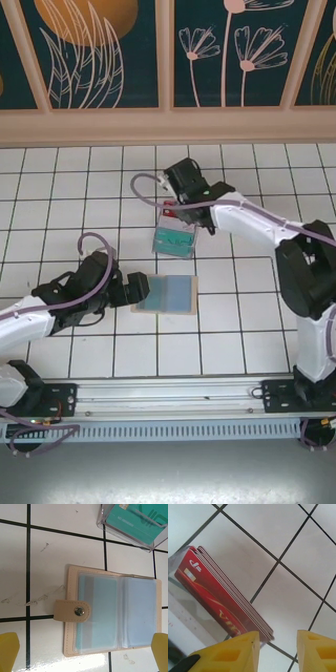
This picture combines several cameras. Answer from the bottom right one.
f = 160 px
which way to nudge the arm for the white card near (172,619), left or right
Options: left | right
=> left
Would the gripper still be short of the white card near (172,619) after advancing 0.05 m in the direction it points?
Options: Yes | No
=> No
